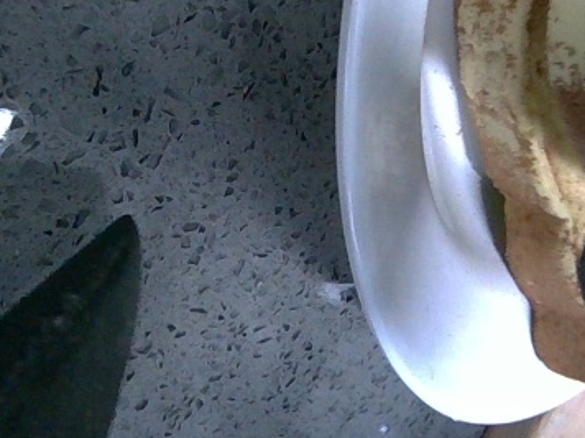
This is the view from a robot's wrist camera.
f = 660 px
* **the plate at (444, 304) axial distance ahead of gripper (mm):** 15
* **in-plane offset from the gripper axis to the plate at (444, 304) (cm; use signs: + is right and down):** 2.0, 2.5
